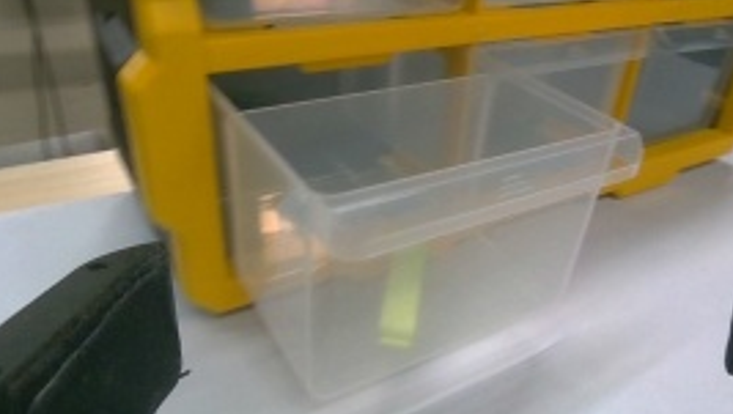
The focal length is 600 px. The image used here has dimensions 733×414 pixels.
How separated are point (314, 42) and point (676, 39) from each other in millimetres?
221

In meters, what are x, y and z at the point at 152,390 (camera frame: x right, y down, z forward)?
(-0.030, 0.026, 0.084)

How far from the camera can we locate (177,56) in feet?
0.645

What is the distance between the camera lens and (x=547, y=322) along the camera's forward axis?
267mm

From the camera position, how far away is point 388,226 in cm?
15.2

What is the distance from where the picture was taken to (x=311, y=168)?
23.1cm

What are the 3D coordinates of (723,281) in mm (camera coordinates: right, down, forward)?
(187, 39, 301)

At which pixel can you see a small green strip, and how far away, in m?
(402,297), 0.188 m

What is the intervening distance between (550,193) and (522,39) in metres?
0.122

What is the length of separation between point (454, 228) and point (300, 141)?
0.081 m

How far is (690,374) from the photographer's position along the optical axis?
244 millimetres

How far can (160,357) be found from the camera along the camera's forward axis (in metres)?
0.086

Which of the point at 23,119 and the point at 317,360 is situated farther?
the point at 23,119

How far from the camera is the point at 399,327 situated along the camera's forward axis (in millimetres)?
195

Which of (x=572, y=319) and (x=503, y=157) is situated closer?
(x=503, y=157)

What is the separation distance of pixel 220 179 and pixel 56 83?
122.7 cm

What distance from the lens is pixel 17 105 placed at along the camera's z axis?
1.259 m

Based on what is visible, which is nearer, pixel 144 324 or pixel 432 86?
pixel 144 324
